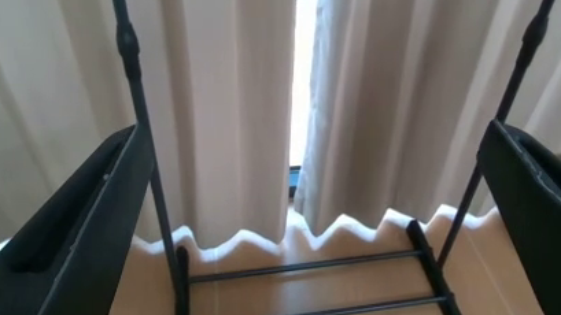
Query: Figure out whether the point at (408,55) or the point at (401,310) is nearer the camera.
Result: point at (408,55)
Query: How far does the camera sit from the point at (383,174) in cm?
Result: 131.8
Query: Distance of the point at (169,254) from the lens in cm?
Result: 112.5
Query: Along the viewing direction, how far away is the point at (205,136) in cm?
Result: 114.1
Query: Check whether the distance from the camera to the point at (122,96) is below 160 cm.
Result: yes
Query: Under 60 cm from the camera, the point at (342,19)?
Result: no
